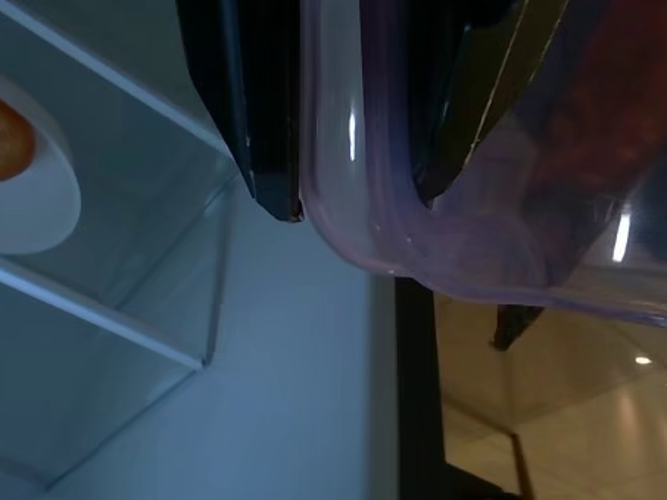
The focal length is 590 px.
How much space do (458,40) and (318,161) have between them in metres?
0.027

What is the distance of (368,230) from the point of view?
96 mm

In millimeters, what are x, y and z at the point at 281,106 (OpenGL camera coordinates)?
(-7, 19, -76)

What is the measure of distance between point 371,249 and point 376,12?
0.038m

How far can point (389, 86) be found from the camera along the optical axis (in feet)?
0.272

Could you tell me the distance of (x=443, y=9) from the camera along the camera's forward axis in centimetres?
7.3

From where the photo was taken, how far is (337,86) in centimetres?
8.2

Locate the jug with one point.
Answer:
(510,208)

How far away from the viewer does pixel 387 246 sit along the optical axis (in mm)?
99

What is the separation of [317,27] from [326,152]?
17 millimetres

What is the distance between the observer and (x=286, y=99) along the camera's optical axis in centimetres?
7.5

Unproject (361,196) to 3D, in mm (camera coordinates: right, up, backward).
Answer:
(4, 8, -91)

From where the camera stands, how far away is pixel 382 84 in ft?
0.270

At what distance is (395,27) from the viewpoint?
0.081 m
